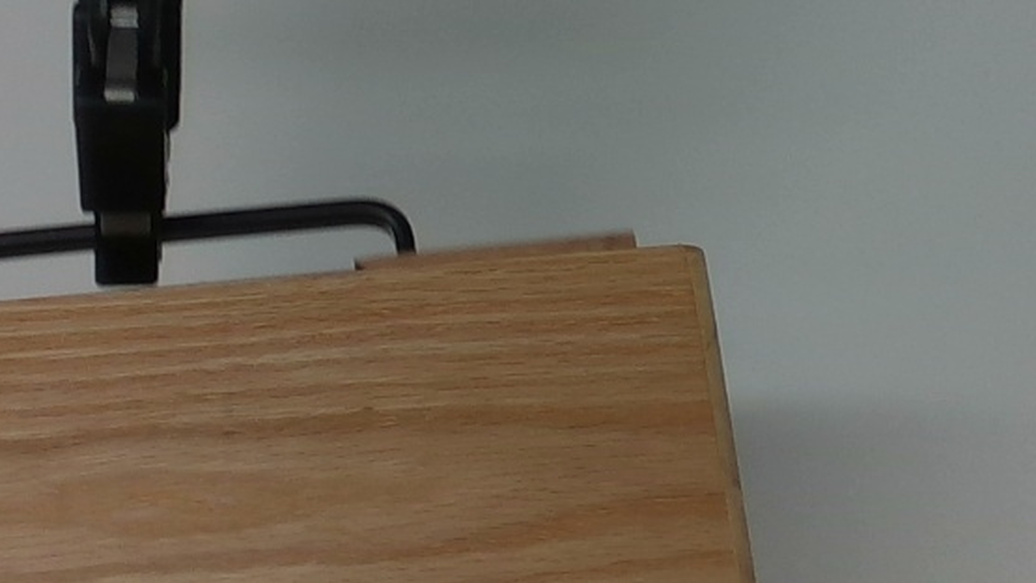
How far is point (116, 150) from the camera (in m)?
0.52
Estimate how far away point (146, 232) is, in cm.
57.6
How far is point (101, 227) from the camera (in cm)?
57.3
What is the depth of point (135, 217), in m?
0.57
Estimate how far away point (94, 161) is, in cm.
52.5
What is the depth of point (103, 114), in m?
0.51
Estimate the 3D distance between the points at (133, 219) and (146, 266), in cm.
2.3
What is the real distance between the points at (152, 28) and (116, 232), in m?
0.08
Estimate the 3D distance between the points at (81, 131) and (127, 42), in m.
0.03
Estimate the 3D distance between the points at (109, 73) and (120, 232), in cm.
8.0
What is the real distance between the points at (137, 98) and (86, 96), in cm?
1.5
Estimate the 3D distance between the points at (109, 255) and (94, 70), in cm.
7.3
